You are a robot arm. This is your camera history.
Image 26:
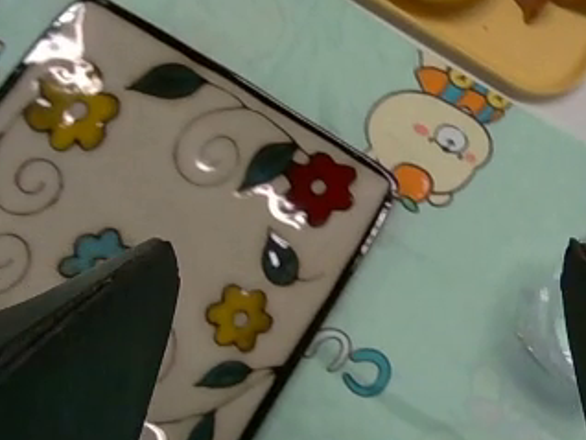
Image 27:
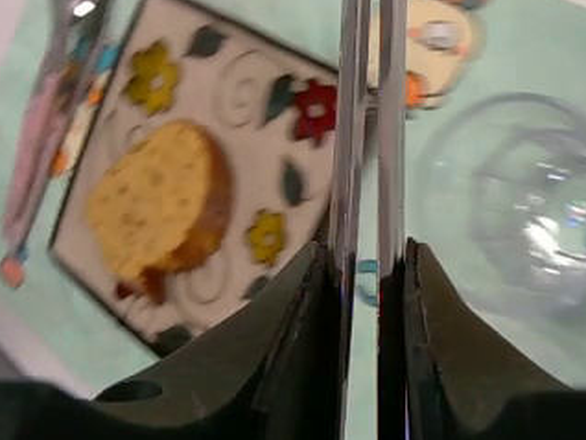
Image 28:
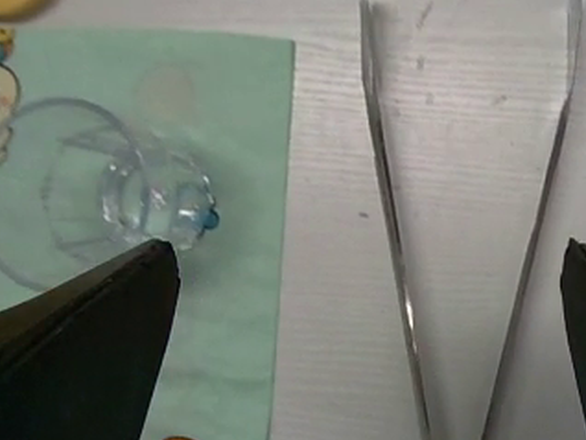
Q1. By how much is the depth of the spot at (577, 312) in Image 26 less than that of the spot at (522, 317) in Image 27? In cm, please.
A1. 21.2

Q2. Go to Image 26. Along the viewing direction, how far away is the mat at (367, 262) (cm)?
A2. 40.0

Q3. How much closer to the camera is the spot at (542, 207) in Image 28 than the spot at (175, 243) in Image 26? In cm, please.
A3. 5.3

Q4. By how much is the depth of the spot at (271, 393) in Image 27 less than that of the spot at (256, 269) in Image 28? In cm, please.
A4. 31.5

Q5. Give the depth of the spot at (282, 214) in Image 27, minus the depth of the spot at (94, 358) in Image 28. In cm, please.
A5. 31.2

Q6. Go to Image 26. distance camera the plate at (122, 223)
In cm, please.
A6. 40.4

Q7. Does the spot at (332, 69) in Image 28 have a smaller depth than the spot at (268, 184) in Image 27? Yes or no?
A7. Yes

